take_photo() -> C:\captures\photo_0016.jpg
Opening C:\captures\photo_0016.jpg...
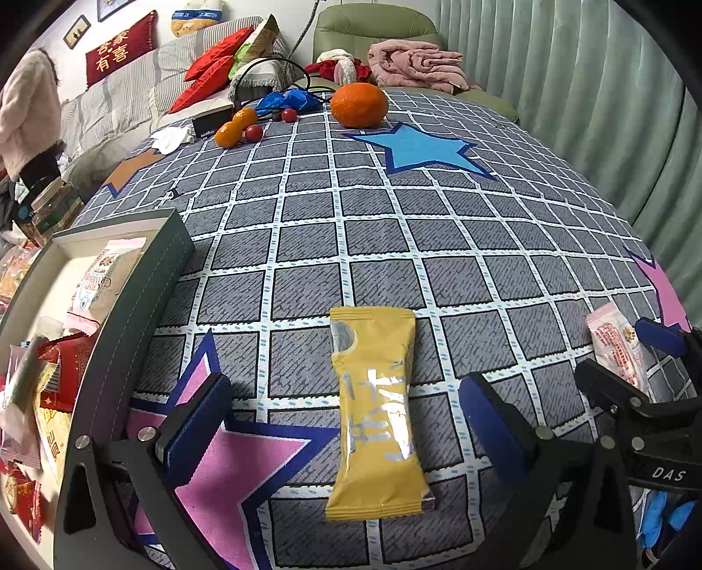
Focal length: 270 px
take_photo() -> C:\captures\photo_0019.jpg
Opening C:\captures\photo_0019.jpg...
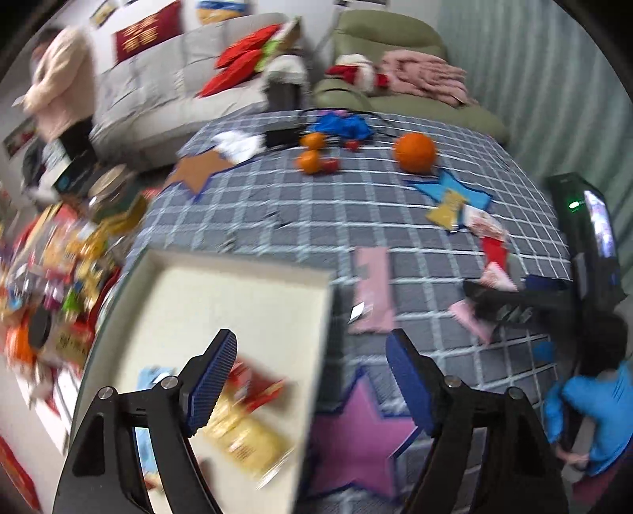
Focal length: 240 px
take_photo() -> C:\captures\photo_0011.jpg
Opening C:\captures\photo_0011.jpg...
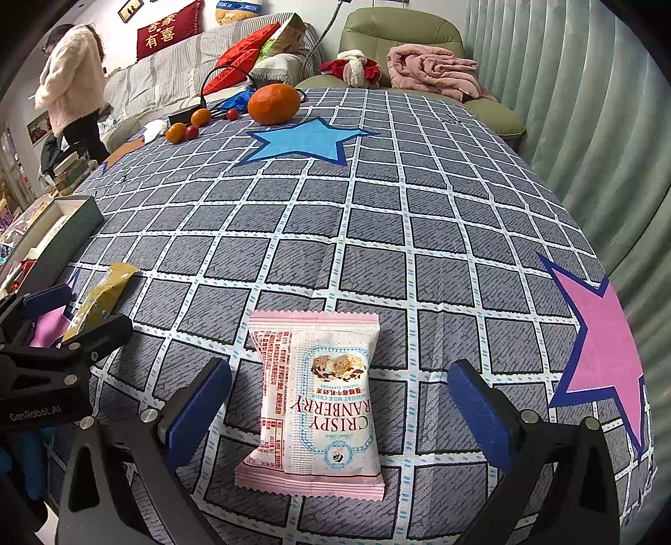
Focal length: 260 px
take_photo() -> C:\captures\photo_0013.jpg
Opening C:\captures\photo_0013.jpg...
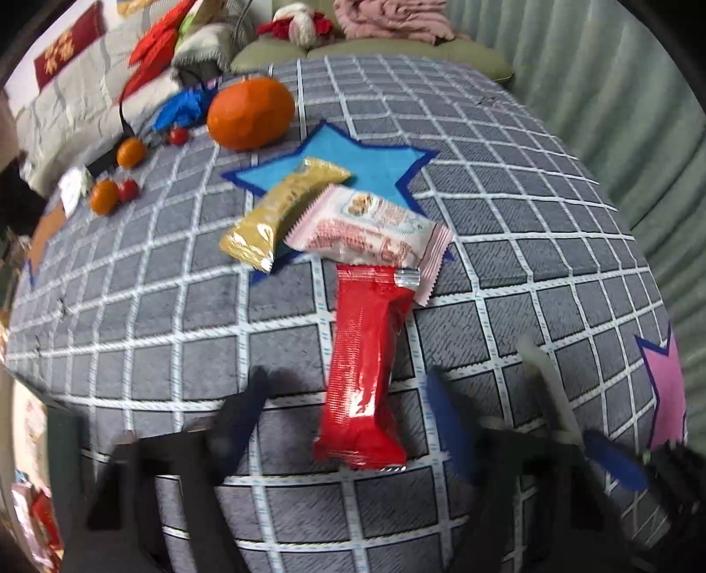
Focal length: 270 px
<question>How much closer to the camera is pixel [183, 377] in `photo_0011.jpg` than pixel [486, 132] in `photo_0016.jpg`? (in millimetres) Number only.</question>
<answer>216</answer>
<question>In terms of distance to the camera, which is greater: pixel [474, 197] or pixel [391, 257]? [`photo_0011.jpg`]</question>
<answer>pixel [474, 197]</answer>
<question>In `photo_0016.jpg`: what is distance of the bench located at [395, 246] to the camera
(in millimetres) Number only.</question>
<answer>157</answer>
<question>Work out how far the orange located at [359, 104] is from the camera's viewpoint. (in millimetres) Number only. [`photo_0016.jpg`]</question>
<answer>253</answer>
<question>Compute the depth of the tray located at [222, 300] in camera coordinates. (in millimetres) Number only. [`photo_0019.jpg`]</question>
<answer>216</answer>
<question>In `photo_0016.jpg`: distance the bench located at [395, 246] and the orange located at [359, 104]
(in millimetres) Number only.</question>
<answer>217</answer>
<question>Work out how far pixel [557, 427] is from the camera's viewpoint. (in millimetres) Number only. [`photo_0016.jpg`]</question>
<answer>89</answer>
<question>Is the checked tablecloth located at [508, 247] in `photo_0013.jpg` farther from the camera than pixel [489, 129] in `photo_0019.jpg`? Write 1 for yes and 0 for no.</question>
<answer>0</answer>
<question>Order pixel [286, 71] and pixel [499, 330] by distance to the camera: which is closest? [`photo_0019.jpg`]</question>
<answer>pixel [499, 330]</answer>
